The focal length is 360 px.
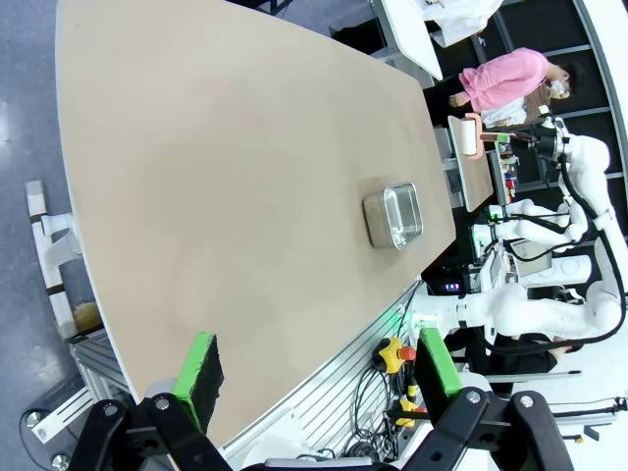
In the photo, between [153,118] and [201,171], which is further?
[201,171]

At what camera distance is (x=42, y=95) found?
0.949 meters

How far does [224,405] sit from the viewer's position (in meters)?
0.383

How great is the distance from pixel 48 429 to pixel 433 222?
137.4cm

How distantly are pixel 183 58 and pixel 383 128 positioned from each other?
560mm

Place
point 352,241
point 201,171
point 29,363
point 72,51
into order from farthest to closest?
point 29,363 → point 352,241 → point 201,171 → point 72,51

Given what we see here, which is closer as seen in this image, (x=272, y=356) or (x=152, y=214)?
(x=152, y=214)

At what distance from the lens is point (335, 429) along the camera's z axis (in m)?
0.772

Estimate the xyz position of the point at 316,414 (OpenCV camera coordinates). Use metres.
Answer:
(0.006, 0.384, 0.726)

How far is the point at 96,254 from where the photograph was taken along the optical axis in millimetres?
295

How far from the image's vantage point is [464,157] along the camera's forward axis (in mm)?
2092

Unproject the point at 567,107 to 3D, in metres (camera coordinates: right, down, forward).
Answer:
(2.900, -1.522, 3.139)

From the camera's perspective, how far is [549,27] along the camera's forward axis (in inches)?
113.62

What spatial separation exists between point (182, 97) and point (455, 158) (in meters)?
1.970

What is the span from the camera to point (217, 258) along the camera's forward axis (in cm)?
41.0

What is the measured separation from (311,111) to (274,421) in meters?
0.574

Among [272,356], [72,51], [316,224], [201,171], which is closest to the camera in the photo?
[72,51]

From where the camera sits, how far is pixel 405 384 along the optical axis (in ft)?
3.467

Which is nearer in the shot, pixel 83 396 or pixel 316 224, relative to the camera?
pixel 316 224

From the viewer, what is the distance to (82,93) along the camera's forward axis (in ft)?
0.951

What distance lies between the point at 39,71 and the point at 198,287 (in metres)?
1.239

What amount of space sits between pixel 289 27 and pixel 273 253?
428mm

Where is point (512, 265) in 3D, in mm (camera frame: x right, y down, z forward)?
(1856, 230, 2971)
